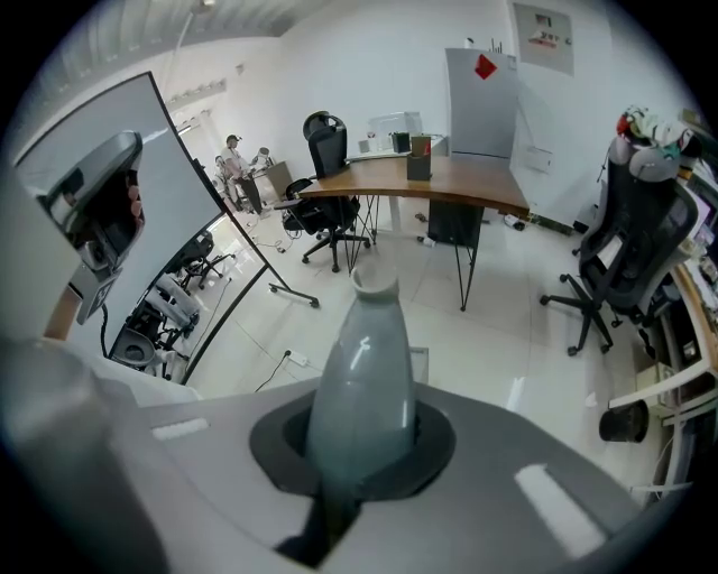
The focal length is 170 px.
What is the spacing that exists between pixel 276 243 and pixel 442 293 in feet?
6.503

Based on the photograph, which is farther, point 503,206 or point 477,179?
point 477,179

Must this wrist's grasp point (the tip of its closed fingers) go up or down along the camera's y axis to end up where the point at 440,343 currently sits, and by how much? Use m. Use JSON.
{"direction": "down", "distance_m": 0.270}

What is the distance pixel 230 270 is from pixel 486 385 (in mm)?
2793

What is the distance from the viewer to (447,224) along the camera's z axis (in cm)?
127.6

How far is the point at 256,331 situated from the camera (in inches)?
48.52

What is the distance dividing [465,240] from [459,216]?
0.687 feet

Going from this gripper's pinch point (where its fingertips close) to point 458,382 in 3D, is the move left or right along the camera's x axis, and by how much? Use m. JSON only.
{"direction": "right", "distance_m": 0.520}

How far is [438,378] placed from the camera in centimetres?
80.9

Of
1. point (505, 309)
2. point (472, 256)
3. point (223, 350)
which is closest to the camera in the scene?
point (472, 256)

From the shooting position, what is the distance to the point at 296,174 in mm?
2757

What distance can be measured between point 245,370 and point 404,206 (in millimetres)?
2303

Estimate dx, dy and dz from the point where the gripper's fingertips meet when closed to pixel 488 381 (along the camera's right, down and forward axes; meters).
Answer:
(0.689, 0.449, 0.617)

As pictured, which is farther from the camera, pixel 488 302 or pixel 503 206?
pixel 488 302

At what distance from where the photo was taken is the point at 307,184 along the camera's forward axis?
1.205 m

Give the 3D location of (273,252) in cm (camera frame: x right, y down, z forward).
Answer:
(-107.0, -43.3, 189.4)

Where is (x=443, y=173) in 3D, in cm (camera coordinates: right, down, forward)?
(35.5, -50.2, 61.4)

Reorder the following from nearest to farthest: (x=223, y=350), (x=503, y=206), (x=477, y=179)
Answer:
(x=503, y=206) < (x=477, y=179) < (x=223, y=350)

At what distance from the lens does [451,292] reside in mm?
1111

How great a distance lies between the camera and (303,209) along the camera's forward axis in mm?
1233

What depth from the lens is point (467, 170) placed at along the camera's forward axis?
0.603 m

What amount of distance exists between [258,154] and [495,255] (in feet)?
13.903

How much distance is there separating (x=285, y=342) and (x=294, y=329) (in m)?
0.116

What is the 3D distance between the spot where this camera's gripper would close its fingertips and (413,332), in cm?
97.2

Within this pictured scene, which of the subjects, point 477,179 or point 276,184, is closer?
point 477,179

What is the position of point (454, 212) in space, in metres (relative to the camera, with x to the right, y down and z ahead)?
(0.725, -0.595, 1.166)

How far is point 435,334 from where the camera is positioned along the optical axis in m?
0.961
